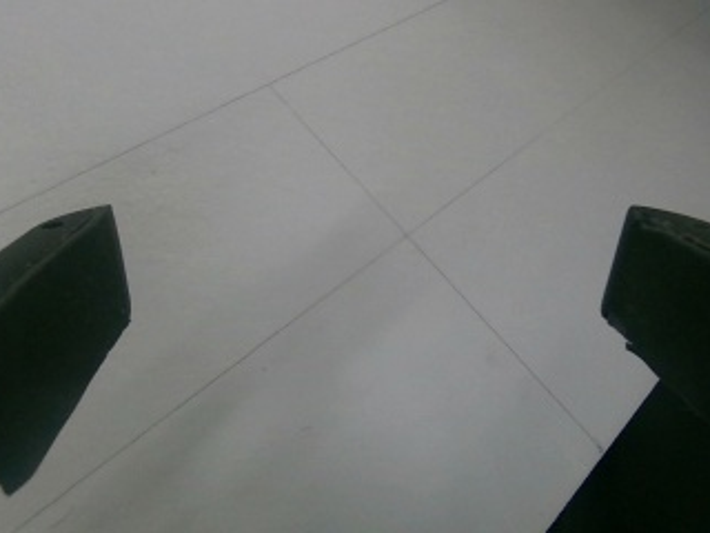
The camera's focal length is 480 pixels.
Kindly provide the distance between the point at x=487, y=156 and the point at x=493, y=29. (in meters) Number only.
0.088
how far is the point at x=695, y=138 from the point at x=695, y=172 in real life
(in meters) Number only.
0.024
Estimate the camera's range to the point at x=695, y=138. (in meters) Number only.
0.264
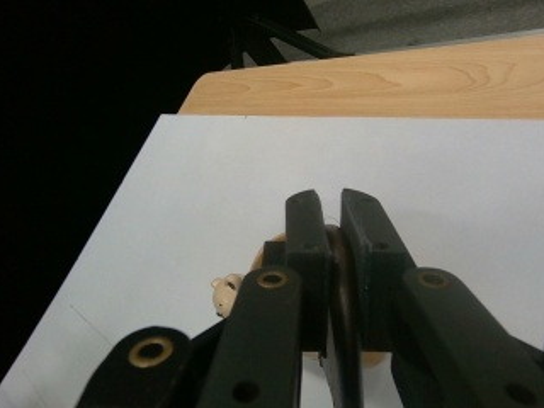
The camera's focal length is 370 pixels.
Kindly provide the distance between the point at x=96, y=269 and the point at x=432, y=65. (in meters) Number only.
0.464
how far is the point at x=385, y=369 from the point at x=204, y=293 in real life
(in meters) Number only.
0.187
Estimate the camera's range to the point at x=318, y=264. (in meters) Number only.
0.078
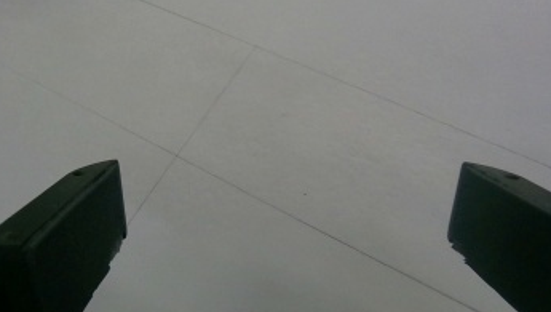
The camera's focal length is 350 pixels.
Kindly provide the distance between the point at x=280, y=172 and the point at x=508, y=26. (in meters) Number only.
0.193
how far is the point at x=259, y=149 from the point at x=403, y=20 in real life
(in meters) Number only.
0.142
Estimate the camera's range to the point at x=392, y=194. (in meters) Number only.
0.190
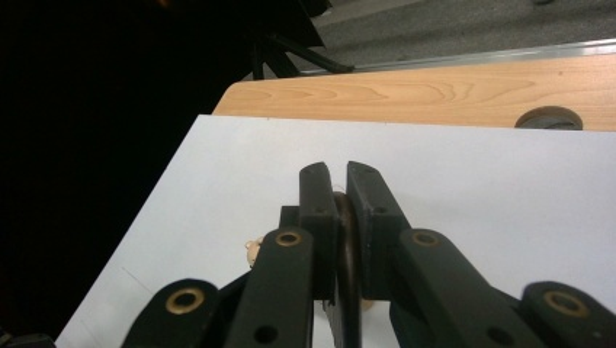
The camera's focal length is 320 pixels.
Kindly provide the distance between the point at x=542, y=86 and the point at x=291, y=171. (in meters) Number only.
0.283
how far is the point at x=342, y=36 from the point at x=279, y=41 in real life
(in meters) Number only.
0.408
Estimate the camera's range to the point at x=542, y=86. (in meters) Number only.
0.308
